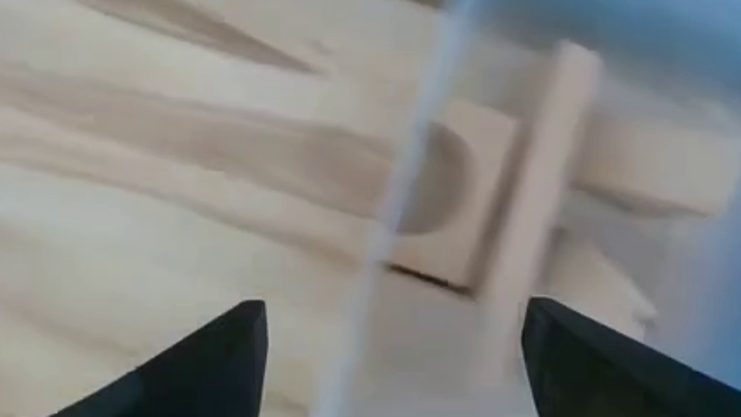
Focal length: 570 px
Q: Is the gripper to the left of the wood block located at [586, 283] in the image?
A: yes
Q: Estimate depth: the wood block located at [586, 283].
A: The depth is 0.203 metres.
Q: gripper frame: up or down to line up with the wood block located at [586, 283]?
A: Go down.
